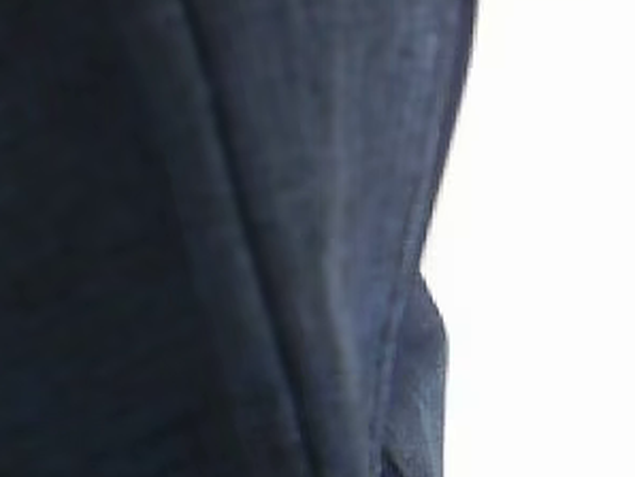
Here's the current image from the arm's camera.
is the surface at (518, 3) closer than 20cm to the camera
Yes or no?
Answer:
no
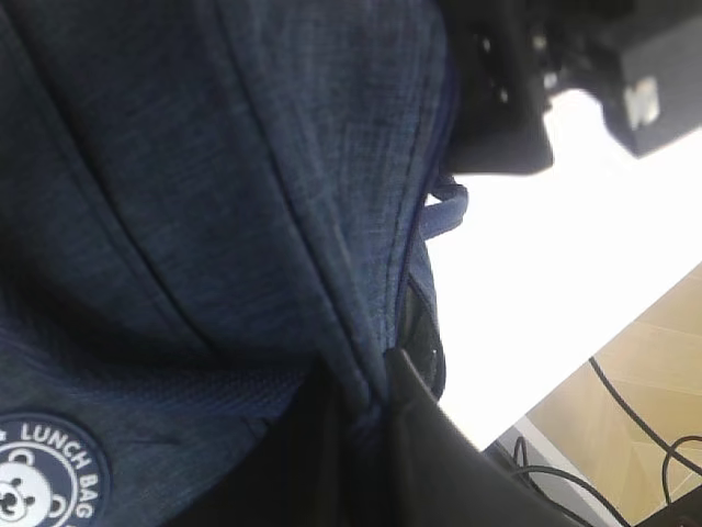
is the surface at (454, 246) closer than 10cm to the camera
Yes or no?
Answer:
no
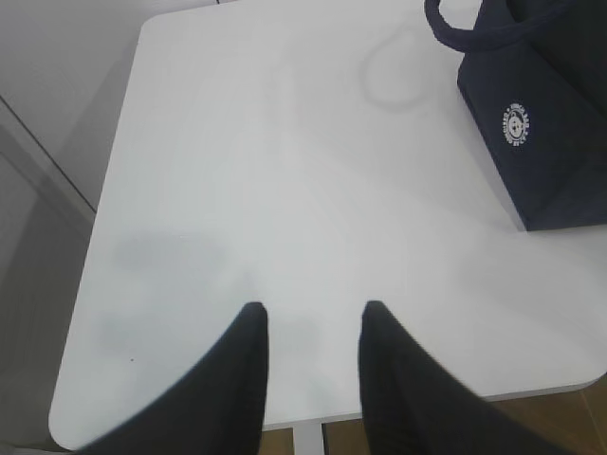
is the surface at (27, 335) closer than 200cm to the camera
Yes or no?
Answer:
yes
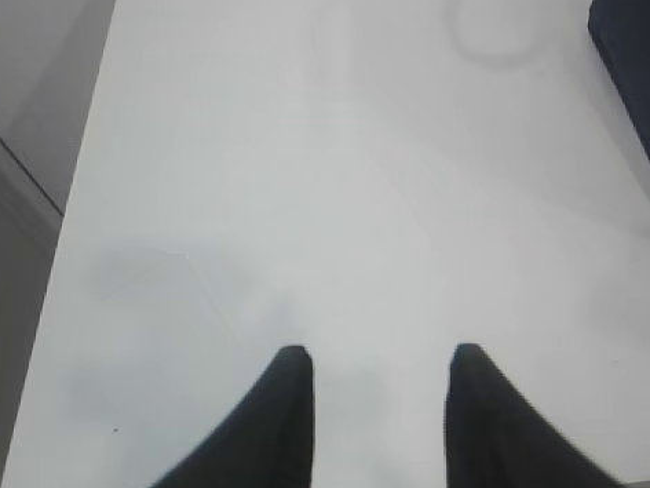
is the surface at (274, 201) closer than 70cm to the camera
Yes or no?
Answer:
yes
